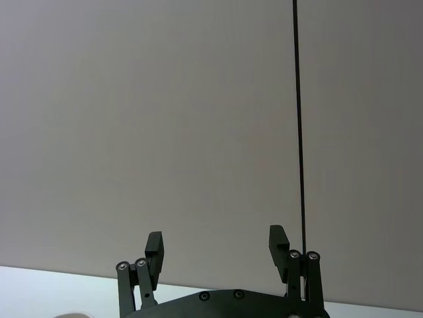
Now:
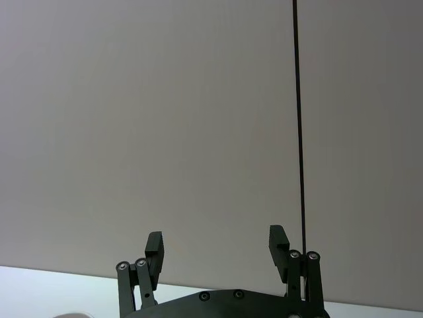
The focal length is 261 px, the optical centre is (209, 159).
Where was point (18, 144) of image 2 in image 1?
[16, 144]
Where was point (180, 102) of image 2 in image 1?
[178, 101]
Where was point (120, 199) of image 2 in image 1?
[119, 198]
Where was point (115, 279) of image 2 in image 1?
[115, 279]
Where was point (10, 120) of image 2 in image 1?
[8, 119]
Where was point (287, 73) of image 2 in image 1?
[286, 72]
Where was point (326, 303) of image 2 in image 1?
[326, 303]
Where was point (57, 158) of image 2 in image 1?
[55, 157]
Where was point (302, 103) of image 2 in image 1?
[302, 102]
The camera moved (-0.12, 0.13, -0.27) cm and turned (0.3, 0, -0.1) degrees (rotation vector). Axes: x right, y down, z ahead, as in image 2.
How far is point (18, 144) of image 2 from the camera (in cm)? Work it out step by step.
Match in image 1: (16, 144)
Lens distortion: small
Without the rotation = (16, 144) rotated by (-0.3, 0, 0.1) degrees = (16, 145)
Disparity in x = 16 − 18 = -2 px, too small to triangulate
Depth ≈ 45.7 cm
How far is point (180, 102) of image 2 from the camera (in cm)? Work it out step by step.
Match in image 1: (178, 101)
Lens distortion: small
Without the rotation = (178, 101) rotated by (-0.3, 0, 0.1) degrees = (178, 102)
Disparity in x = 178 − 180 = -2 px, too small to triangulate
Depth ≈ 33.6 cm
